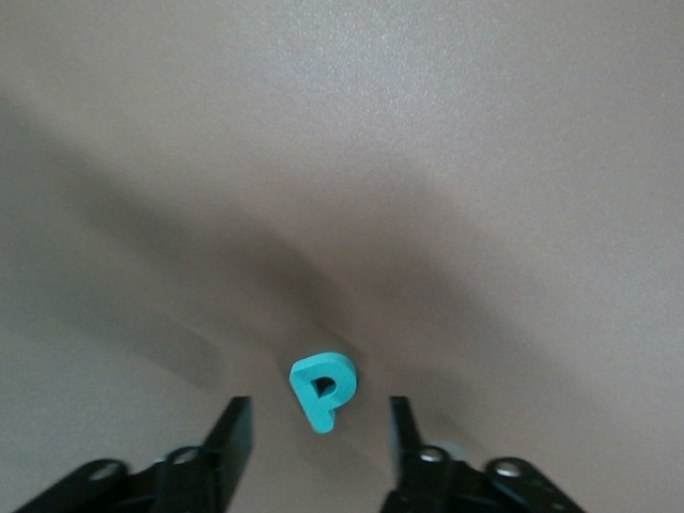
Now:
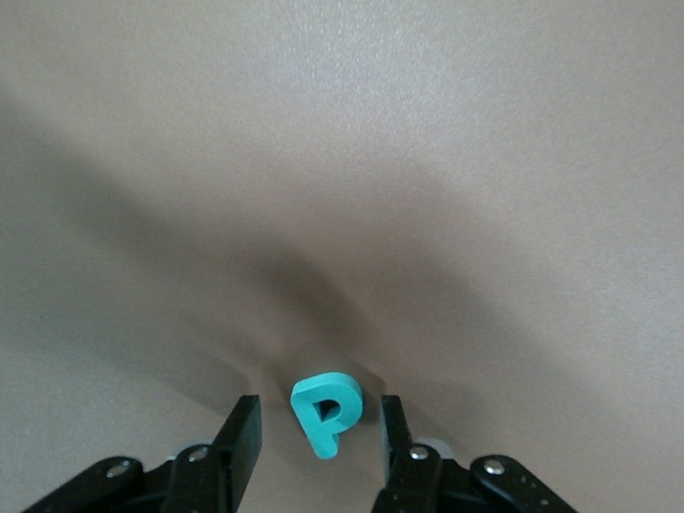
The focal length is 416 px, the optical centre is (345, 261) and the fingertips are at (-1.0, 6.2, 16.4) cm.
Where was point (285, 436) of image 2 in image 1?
[284, 411]
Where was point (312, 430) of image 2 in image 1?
[310, 405]
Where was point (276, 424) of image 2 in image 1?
[275, 401]
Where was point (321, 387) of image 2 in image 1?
[317, 365]
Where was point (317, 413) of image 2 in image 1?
[314, 390]
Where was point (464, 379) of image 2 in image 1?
[456, 370]
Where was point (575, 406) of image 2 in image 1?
[568, 402]
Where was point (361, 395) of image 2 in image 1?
[355, 374]
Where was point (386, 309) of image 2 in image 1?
[379, 300]
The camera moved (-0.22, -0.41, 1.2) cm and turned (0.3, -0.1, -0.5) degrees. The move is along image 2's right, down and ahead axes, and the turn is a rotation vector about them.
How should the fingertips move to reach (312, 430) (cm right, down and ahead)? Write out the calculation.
In image 1: (310, 405)
Lens distortion: small
Corrected for the turn = (310, 405) rotated by (-0.3, 0.1, 0.5) degrees = (309, 407)
Disparity in y = 407 - 430 = -23 px
Pixels from centre = 407 - 261 = 146 px
Depth = (focal length × move down - pixels from centre × move ahead) / disparity = (416 × (-0.41) - 146 × 1.2) / (-23) = (-170.56 - 175.2) / (-23) = -345.76 / (-23) = 15.0 cm
Right of the camera = (x - centre x) × depth / focal length = (312 - 345) × 15.0 / 416 = -1.2 cm
Down from the camera = (y - centre y) × depth / focal length = (430 - 261) × 15.0 / 416 = 6.1 cm
Offset = (right, down, depth) - fingertips = (-1.2, 6.1, 15.0) - (-1.0, 6.2, 16.4) = (-0.2, -0.1, -1.4) cm
Between the fingers? yes
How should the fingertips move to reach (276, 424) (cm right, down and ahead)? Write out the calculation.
In image 1: (275, 401)
Lens distortion: small
Corrected for the turn = (275, 401) rotated by (-0.3, 0.1, 0.5) degrees = (274, 403)
Disparity in y = 403 - 424 = -21 px
Pixels from centre = 403 - 261 = 142 px
Depth = (focal length × move down - pixels from centre × move ahead) / disparity = (416 × (-0.41) - 142 × 1.2) / (-21) = (-170.56 - 170.4) / (-21) = -340.96 / (-21) = 16.2 cm
Right of the camera = (x - centre x) × depth / focal length = (276 - 345) × 16.2 / 416 = -2.7 cm
Down from the camera = (y - centre y) × depth / focal length = (424 - 261) × 16.2 / 416 = 6.3 cm
Offset = (right, down, depth) - fingertips = (-2.7, 6.3, 16.2) - (-1.0, 6.2, 16.4) = (-1.7, 0.1, -0.2) cm
Between the fingers? yes
